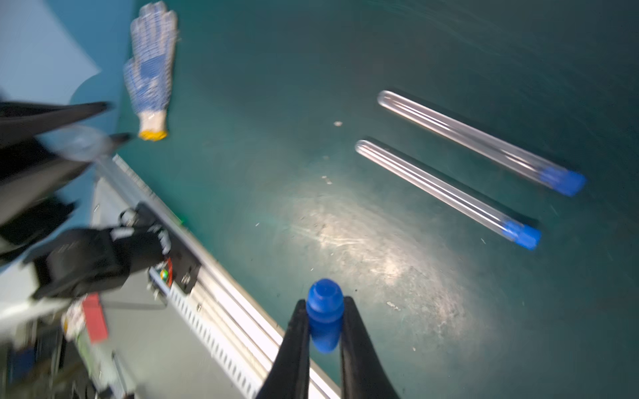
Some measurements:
Is the spot at 180,164 less than 60 centimetres away from where the picture was taken? Return a boolean.
Answer:
true
Is the spot at 373,150 less than 10 centimetres away from where the picture was taken? Return a boolean.
Answer:
false
Is the spot at 476,333 less than 8.7 centimetres away from where the picture was taken? Return a boolean.
Answer:
false
Is the spot at 563,85 less than 7 centimetres away from where the picture was taken? Return a boolean.
Answer:
false
Is the spot at 243,264 less than 10 centimetres away from where the picture was taken? Return a boolean.
Answer:
false
Is the spot at 411,98 less than 10 centimetres away from where the picture was taken? Return a boolean.
Answer:
false
How far is the spot at 522,244 from me, looking through this camera? Answer in cm. A rough figure will do. Write numbers in words.
Answer:
eighteen centimetres
